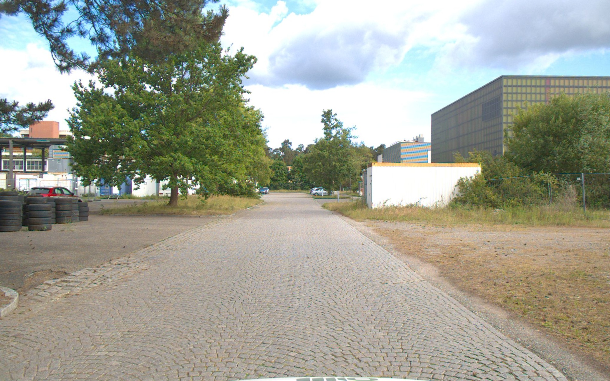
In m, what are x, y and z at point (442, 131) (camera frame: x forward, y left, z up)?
(60.64, -15.62, 6.27)

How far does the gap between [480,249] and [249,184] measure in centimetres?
4404

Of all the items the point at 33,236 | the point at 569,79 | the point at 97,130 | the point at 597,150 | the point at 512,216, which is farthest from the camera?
the point at 569,79

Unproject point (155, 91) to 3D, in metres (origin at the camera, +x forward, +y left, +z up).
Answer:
(30.70, 9.22, 5.49)

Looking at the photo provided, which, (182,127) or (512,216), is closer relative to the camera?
(512,216)

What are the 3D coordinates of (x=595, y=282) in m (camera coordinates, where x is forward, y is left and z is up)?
(8.30, -4.63, -1.47)

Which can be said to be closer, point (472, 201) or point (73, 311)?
point (73, 311)

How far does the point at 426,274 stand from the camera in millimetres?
9130

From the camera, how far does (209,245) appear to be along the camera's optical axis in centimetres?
1383

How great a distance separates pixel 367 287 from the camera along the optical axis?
792cm

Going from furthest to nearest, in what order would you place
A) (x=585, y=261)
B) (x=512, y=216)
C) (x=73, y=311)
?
(x=512, y=216), (x=585, y=261), (x=73, y=311)

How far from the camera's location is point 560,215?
21.1 metres

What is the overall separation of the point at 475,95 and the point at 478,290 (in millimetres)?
45066

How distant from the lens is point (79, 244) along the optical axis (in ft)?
44.2

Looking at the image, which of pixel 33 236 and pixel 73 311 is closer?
pixel 73 311

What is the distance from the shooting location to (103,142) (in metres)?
29.8

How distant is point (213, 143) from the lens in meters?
26.7

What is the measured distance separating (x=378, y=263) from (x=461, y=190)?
19.5 m

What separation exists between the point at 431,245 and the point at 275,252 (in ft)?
13.9

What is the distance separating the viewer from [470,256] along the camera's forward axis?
11551 millimetres

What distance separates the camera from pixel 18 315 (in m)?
6.30

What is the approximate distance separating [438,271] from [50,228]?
46.9ft

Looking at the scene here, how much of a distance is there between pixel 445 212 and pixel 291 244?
14.6 meters
